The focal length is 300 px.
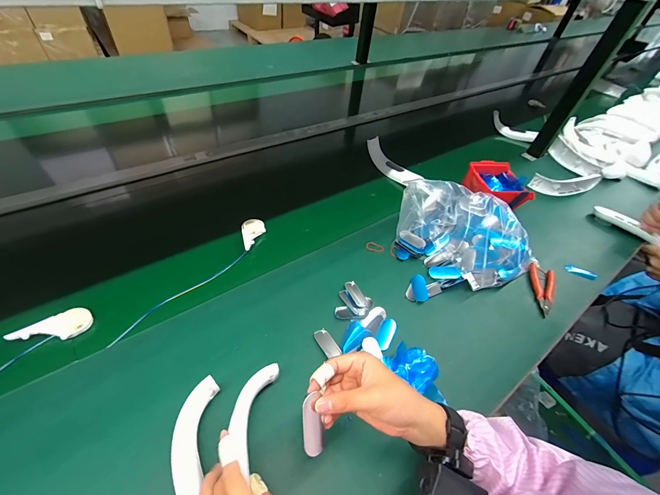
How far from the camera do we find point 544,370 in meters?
0.822

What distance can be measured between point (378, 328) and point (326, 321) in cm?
8.7

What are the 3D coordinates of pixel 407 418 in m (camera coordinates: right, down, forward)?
(0.079, 0.174, 0.303)

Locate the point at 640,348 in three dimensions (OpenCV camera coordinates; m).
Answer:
(0.731, 0.239, 0.703)

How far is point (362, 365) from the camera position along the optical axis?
0.322 metres

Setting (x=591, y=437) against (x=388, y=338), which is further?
(x=591, y=437)

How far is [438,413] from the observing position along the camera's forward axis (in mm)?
323

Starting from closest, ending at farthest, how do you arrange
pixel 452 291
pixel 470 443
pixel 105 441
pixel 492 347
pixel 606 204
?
pixel 470 443 < pixel 105 441 < pixel 492 347 < pixel 452 291 < pixel 606 204

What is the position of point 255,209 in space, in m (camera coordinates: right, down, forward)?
(-0.545, -0.275, 2.173)

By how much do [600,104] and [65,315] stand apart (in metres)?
2.105

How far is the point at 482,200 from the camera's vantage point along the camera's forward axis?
22.12 inches

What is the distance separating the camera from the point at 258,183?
2078mm

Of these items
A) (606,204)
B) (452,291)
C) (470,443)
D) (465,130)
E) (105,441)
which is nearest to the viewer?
(470,443)

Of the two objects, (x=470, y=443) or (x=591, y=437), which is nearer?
(x=470, y=443)

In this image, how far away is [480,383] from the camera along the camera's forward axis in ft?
1.506

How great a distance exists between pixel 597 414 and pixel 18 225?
2.239 metres

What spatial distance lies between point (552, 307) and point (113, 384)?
0.718m

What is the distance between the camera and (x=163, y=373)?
16.60 inches

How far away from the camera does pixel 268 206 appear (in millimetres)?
2152

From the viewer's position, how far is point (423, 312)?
528mm

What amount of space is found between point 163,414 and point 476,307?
52.7cm

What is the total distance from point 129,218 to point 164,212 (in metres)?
0.303

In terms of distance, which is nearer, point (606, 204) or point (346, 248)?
point (346, 248)
